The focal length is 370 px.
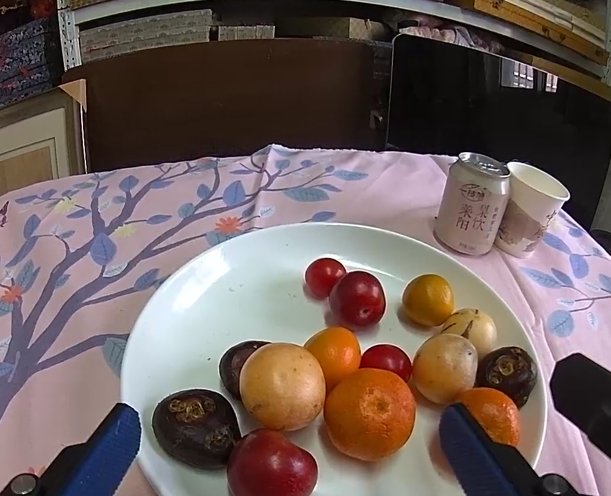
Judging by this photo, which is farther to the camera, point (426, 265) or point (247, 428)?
point (426, 265)

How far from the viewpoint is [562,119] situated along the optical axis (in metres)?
1.00

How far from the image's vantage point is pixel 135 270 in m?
0.30

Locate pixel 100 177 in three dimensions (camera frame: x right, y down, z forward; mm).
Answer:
(-285, -109, 455)

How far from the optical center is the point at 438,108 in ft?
3.19

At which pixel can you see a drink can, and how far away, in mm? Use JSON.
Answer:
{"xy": [472, 202], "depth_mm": 318}

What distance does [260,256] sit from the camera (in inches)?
11.33

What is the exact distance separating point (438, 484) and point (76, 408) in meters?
0.22

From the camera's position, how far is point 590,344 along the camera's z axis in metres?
0.25

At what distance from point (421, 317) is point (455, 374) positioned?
6.4 centimetres

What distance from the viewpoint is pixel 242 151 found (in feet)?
3.42

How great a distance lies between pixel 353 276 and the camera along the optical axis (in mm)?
242

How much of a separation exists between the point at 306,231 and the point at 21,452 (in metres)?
0.27

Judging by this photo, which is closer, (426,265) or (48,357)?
(48,357)

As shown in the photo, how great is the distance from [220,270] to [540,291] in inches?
11.56

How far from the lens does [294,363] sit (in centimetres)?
16.4

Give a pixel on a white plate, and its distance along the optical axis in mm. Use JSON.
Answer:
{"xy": [204, 293], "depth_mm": 254}

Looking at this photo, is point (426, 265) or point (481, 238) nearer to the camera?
point (426, 265)

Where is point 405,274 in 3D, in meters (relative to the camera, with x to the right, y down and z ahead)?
(0.081, 0.020, 0.290)

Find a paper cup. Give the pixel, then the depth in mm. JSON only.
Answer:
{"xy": [533, 208], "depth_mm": 312}
